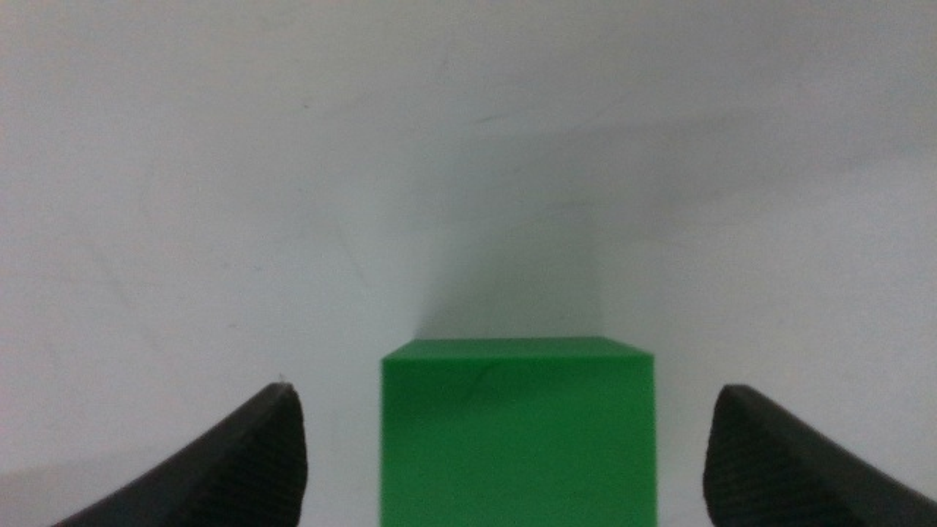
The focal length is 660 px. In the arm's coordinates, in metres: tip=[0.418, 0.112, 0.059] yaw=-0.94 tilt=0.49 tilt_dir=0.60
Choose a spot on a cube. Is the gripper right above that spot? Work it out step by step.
Cube: pixel (514, 431)
Where the gripper would land: (499, 445)
Error right in the image: about 0.002 m
Error up in the image: about 0.003 m
Image right, in the arm's axes = (cos(yaw), sin(yaw)) = (cos(-0.94), sin(-0.94)) = (0.590, -0.808)
Image up, in the arm's axes = (-sin(yaw), cos(yaw)) = (0.808, 0.590)
Move = error right * image right + error up * image up = 0.002 * (0.590, -0.808) + 0.003 * (0.808, 0.590) = (0.004, 0.000) m
Goal = tip + move = (0.418, 0.112) + (0.004, 0.000) = (0.422, 0.112) m
Length of the move = sqrt(0.004^2 + 0.000^2) = 0.004 m
Lined up (within 0.02 m)? 0.004 < 0.02, so yes
